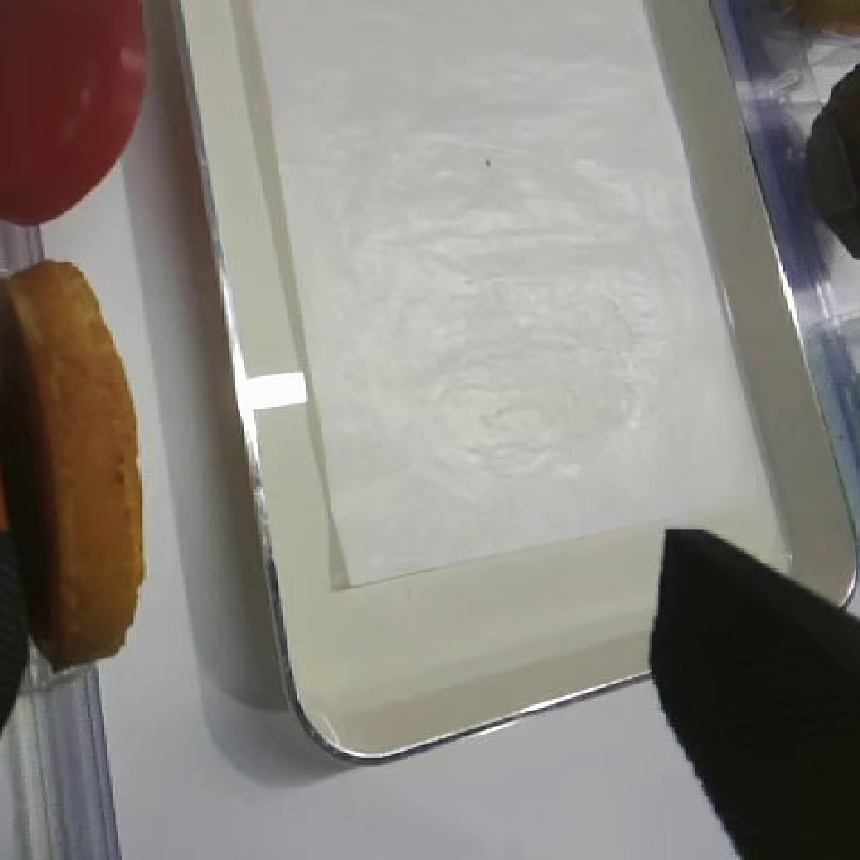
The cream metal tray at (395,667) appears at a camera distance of 30.3 cm.
